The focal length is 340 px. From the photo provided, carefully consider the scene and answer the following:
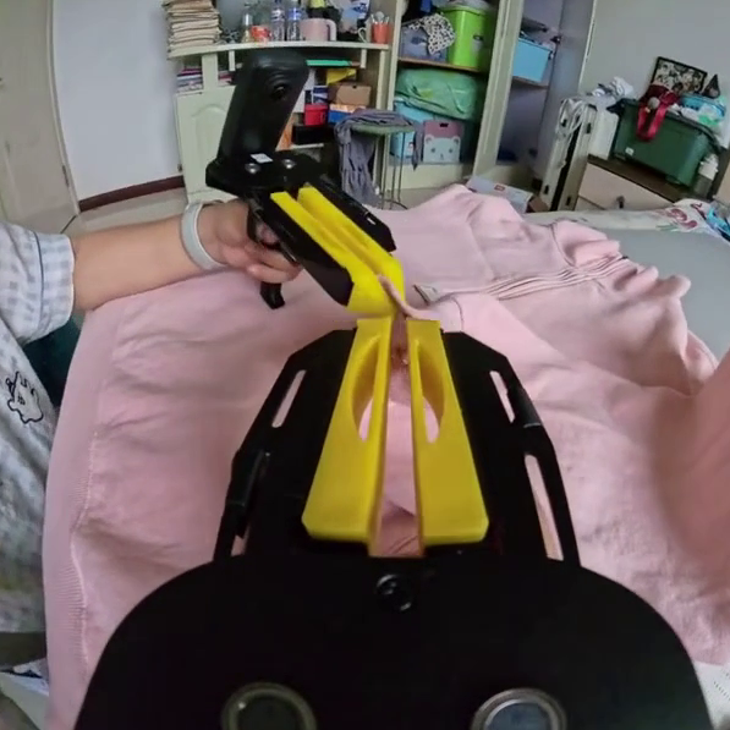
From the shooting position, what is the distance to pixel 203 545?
19.5 centimetres

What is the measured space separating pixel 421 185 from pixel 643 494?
250.0 cm

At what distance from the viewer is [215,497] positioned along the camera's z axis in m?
0.22

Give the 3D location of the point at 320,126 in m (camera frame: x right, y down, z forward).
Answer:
(-0.359, -1.702, 2.119)

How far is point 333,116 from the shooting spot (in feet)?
6.04

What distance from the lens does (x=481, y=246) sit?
51.4cm

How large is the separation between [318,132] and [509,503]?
8.930 feet

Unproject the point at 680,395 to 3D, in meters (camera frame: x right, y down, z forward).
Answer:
(0.326, 0.042, 0.265)

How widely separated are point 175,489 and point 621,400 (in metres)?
0.39

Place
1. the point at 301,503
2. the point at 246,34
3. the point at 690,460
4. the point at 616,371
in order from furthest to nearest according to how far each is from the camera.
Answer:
the point at 246,34 > the point at 616,371 > the point at 690,460 > the point at 301,503

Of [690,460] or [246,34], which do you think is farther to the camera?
[246,34]

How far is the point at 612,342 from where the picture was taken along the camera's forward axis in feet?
1.14

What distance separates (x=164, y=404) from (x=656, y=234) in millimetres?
1161

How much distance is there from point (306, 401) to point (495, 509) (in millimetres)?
52

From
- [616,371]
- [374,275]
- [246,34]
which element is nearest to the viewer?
[374,275]

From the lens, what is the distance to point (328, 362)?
10.1 cm

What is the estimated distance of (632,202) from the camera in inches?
49.73

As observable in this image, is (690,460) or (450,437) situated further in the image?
(690,460)

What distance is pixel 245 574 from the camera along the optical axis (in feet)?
0.17

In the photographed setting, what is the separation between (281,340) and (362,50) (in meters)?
2.26

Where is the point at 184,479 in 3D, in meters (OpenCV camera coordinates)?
(-0.131, 0.084, 0.226)

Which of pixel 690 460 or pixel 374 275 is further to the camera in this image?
pixel 690 460

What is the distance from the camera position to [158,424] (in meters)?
0.26
